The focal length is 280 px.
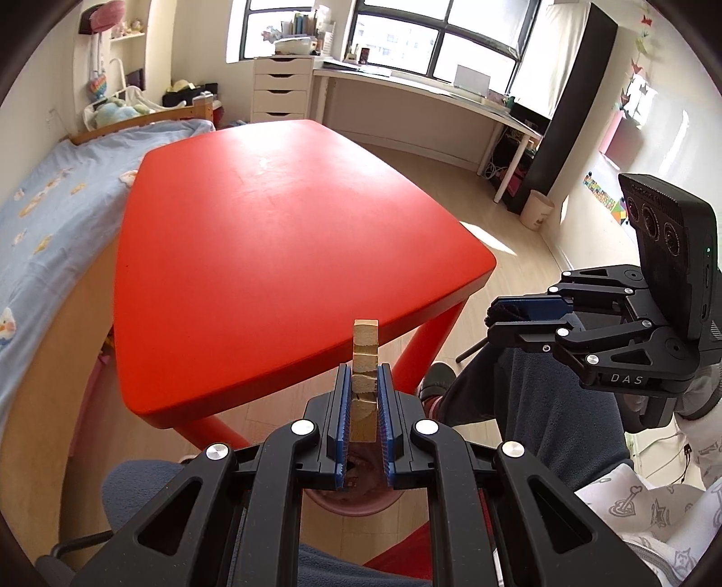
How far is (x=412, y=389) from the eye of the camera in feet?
2.344

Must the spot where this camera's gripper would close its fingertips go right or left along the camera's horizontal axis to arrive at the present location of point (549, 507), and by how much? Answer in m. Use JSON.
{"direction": "right", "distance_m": 0.048}

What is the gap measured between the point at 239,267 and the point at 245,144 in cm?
43.8

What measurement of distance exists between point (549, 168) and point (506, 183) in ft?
1.116

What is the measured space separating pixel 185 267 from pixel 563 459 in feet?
1.554

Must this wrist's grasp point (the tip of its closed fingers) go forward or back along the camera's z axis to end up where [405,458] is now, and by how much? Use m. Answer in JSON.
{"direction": "back", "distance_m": 0.060}

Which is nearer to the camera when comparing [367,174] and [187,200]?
[187,200]

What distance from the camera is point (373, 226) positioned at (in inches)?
15.26

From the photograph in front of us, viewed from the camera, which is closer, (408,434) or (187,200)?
(408,434)

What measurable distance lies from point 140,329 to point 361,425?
0.836 ft

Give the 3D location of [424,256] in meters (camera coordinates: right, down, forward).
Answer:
(0.081, -0.066, 0.364)

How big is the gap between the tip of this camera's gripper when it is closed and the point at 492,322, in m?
0.102

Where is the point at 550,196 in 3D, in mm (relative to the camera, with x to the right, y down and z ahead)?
(1270, -747, 1476)

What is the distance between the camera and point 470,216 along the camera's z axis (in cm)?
149.3

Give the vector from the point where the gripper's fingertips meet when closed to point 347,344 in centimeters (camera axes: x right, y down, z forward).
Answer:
(-1.6, 0.3, 13.5)

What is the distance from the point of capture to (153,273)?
0.868ft

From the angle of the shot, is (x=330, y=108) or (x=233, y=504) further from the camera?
(x=330, y=108)

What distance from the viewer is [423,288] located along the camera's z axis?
0.324m

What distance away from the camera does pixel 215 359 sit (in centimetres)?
22.3

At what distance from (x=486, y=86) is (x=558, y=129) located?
0.712m

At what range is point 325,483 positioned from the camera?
2.60 inches

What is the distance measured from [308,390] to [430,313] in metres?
0.482

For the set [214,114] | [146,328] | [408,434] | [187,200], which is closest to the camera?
[408,434]

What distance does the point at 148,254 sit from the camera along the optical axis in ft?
0.922

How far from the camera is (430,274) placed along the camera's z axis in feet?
1.126

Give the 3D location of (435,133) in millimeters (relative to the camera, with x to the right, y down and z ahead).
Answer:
(559, -1350, 1832)

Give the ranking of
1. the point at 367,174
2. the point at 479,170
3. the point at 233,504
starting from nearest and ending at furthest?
1. the point at 233,504
2. the point at 367,174
3. the point at 479,170
